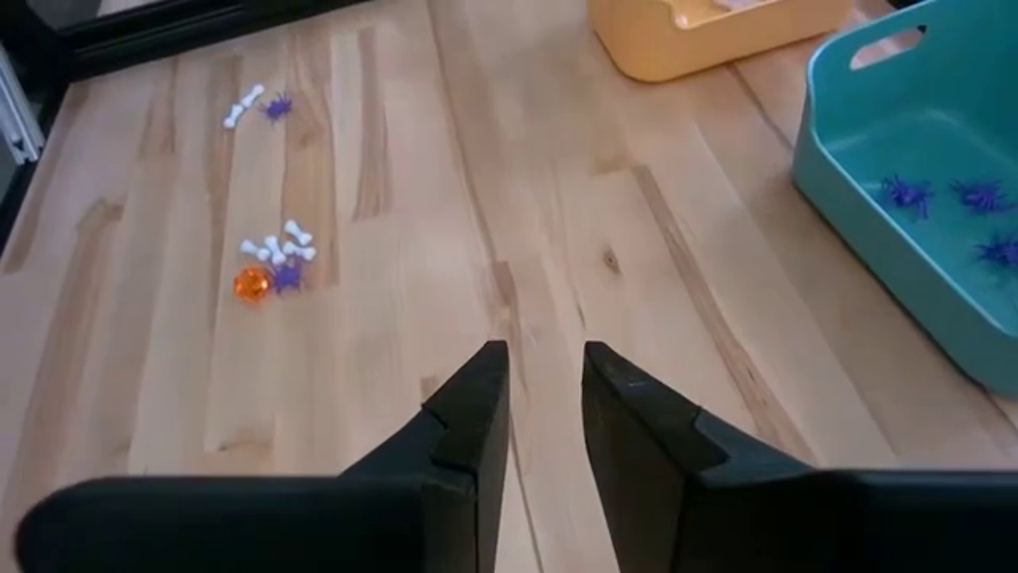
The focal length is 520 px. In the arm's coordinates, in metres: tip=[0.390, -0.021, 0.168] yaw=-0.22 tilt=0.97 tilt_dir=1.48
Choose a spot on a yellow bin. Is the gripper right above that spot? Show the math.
Yellow bin: at (670, 38)
Spot straight below the gripper: (591, 517)
Gap right in the image: about 0.082 m
Gap up in the image: about 0.281 m
Image right, in the arm's axes = (cos(yaw), sin(yaw)) = (cos(-0.22), sin(-0.22)) = (0.976, -0.218)
Image up, in the arm's axes = (-sin(yaw), cos(yaw)) = (0.218, 0.976)
Move = gap right * image right + gap up * image up = 0.082 * (0.976, -0.218) + 0.281 * (0.218, 0.976) = (0.141, 0.256) m
Goal = tip + move = (0.390, -0.021) + (0.141, 0.256) = (0.531, 0.235) m
Length of the move = sqrt(0.141^2 + 0.256^2) = 0.292 m
Lined up (within 0.02 m)? 0.292 >= 0.02, so no
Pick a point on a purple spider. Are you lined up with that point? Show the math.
Purple spider: at (910, 196)
Spot straight below the gripper: (591, 517)
Gap right in the image: about 0.202 m
Gap up in the image: about 0.165 m
Image right, in the arm's axes = (cos(yaw), sin(yaw)) = (cos(-0.22), sin(-0.22)) = (0.976, -0.218)
Image up, in the arm's axes = (-sin(yaw), cos(yaw)) = (0.218, 0.976)
Move = gap right * image right + gap up * image up = 0.202 * (0.976, -0.218) + 0.165 * (0.218, 0.976) = (0.233, 0.117) m
Goal = tip + move = (0.390, -0.021) + (0.233, 0.117) = (0.623, 0.096) m
Length of the move = sqrt(0.233^2 + 0.117^2) = 0.261 m
Lined up (within 0.02 m)? 0.261 >= 0.02, so no
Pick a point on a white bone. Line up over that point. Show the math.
White bone: at (291, 228)
Spot straight below the gripper: (591, 517)
Gap right in the image: about -0.194 m
Gap up in the image: about 0.195 m
Image right, in the arm's axes = (cos(yaw), sin(yaw)) = (cos(-0.22), sin(-0.22)) = (0.976, -0.218)
Image up, in the arm's axes = (-sin(yaw), cos(yaw)) = (0.218, 0.976)
Move = gap right * image right + gap up * image up = -0.194 * (0.976, -0.218) + 0.195 * (0.218, 0.976) = (-0.147, 0.233) m
Goal = tip + move = (0.390, -0.021) + (-0.147, 0.233) = (0.243, 0.212) m
Length of the move = sqrt((-0.147)^2 + 0.233^2) = 0.275 m
Lined up to begin with (within 0.02 m)? 0.275 >= 0.02, so no
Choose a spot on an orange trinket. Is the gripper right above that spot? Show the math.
Orange trinket: at (252, 284)
Spot straight below the gripper: (591, 517)
Gap right in the image: about -0.211 m
Gap up in the image: about 0.148 m
Image right, in the arm's axes = (cos(yaw), sin(yaw)) = (cos(-0.22), sin(-0.22)) = (0.976, -0.218)
Image up, in the arm's axes = (-sin(yaw), cos(yaw)) = (0.218, 0.976)
Move = gap right * image right + gap up * image up = -0.211 * (0.976, -0.218) + 0.148 * (0.218, 0.976) = (-0.174, 0.190) m
Goal = tip + move = (0.390, -0.021) + (-0.174, 0.190) = (0.216, 0.169) m
Length of the move = sqrt((-0.174)^2 + 0.190^2) = 0.258 m
Lined up (within 0.02 m)? 0.258 >= 0.02, so no
